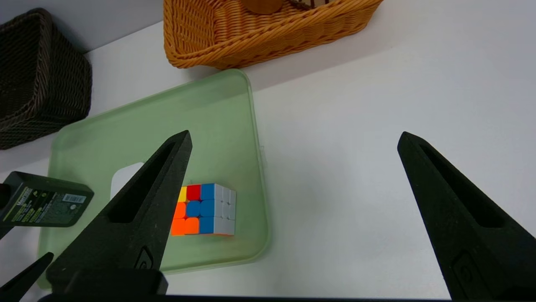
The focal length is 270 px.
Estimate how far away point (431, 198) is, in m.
0.085
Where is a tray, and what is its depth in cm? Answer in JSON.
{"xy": [112, 141], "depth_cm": 45.1}
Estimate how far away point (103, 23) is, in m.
0.485
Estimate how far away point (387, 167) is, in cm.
30.8
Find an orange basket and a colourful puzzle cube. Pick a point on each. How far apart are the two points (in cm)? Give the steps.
Orange basket: pixel (216, 47), depth ~ 32.3 cm
Colourful puzzle cube: pixel (205, 210), depth ~ 30.1 cm
Offset across the image ~ 18.9 cm
Depth offset = 32.3 - 30.1 = 2.2 cm
Total distance = sqrt(offset across the image**2 + depth offset**2) = sqrt(18.9**2 + 2.2**2) = 19.0 cm
